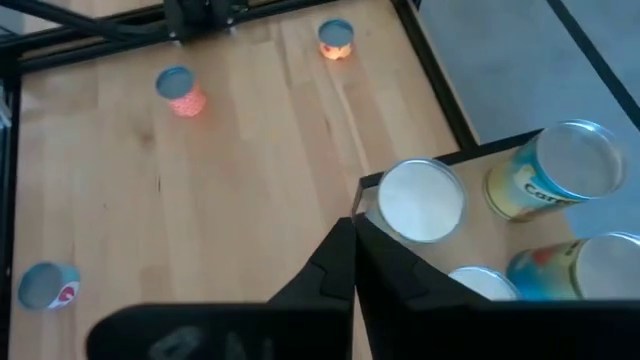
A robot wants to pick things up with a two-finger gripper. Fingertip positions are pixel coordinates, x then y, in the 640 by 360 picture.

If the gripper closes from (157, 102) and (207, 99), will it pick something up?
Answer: Yes

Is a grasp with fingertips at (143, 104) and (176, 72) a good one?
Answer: No

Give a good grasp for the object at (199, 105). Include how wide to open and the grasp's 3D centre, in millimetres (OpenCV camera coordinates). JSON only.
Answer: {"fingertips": [[161, 107], [204, 80]], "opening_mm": 84, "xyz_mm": [-228, -143, 546]}

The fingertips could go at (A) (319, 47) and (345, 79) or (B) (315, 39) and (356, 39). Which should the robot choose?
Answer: B

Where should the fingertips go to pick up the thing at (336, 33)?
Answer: [[313, 43], [357, 43]]

